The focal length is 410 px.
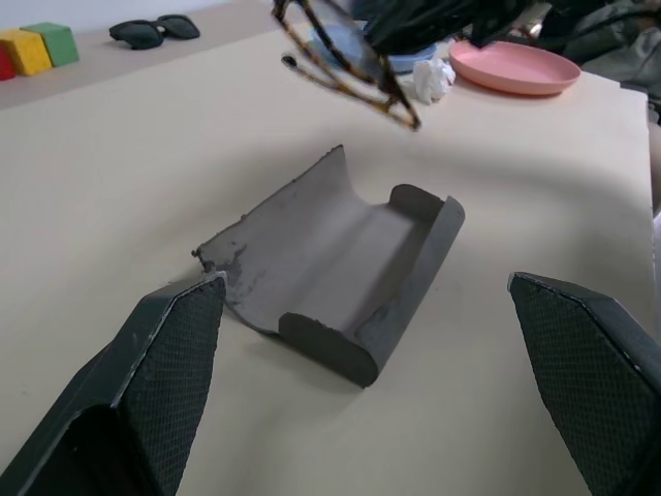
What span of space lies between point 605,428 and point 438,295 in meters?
0.188

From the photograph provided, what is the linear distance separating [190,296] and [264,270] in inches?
6.94

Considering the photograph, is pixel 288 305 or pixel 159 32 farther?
pixel 159 32

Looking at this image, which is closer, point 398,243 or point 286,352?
point 286,352

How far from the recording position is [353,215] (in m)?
0.313

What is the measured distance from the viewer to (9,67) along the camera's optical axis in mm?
469

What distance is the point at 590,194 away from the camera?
370 millimetres

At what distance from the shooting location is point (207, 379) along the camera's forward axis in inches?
3.45

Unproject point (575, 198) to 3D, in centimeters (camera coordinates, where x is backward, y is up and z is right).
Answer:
(-36.0, 4.6, 21.7)

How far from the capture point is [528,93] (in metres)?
0.551

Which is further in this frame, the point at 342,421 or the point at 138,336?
the point at 342,421

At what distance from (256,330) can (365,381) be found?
6.5 cm

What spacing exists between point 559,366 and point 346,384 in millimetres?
135

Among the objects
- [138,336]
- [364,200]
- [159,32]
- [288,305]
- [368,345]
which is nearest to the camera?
[138,336]

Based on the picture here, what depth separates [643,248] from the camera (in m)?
0.312

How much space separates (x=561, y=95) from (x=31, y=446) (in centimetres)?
68.3

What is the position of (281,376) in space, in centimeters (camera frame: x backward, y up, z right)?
(-20.2, -6.3, -2.5)

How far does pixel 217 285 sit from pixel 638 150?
1.743ft

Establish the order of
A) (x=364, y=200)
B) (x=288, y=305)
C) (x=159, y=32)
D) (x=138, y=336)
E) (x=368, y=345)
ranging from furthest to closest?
(x=159, y=32) > (x=364, y=200) > (x=288, y=305) > (x=368, y=345) > (x=138, y=336)

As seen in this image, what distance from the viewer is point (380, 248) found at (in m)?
0.285

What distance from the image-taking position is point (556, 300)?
8.1 cm

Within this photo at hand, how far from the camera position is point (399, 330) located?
0.200 meters

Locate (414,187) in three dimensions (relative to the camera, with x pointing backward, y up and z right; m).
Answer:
(-0.292, 0.045, 0.059)
